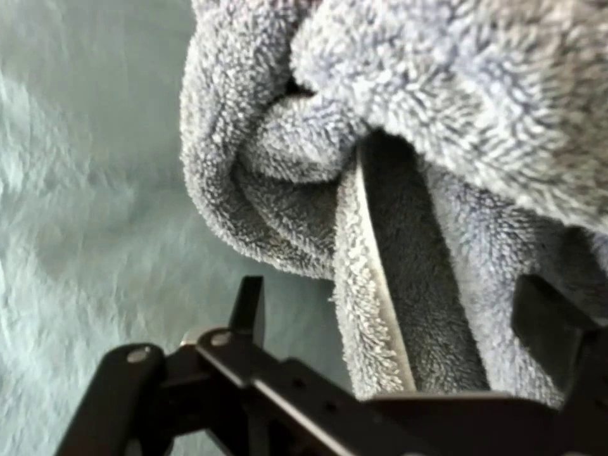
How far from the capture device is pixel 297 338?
229mm

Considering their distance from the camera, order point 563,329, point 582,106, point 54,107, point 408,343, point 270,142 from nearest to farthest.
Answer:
point 582,106 → point 563,329 → point 270,142 → point 408,343 → point 54,107

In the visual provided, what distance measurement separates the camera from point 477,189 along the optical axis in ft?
0.531

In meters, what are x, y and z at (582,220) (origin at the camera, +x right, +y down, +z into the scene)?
(0.071, -0.002, 0.118)

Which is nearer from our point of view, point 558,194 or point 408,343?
point 558,194

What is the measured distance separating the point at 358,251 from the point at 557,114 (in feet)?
0.291

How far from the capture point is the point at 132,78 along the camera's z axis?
0.771ft

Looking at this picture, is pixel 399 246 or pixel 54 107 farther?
pixel 54 107

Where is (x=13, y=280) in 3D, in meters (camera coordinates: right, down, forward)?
(-0.154, 0.028, 0.246)

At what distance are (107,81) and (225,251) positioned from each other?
0.104 m

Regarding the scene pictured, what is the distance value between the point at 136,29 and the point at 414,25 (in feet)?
0.579

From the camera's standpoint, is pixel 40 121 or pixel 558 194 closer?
pixel 558 194

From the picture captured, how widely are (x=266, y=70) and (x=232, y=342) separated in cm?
8.2

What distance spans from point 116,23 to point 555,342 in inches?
9.25

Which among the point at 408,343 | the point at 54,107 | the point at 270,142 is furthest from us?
the point at 54,107

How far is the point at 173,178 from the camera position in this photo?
0.238 m

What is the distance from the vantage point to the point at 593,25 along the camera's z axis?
0.320ft

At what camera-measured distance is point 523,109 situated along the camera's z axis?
100mm

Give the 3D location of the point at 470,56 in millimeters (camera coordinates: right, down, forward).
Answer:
(36, -37, 100)

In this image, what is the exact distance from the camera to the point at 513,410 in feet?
0.301

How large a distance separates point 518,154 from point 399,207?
0.282ft

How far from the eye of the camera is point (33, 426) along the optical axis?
245mm

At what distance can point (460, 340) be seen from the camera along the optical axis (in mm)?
186
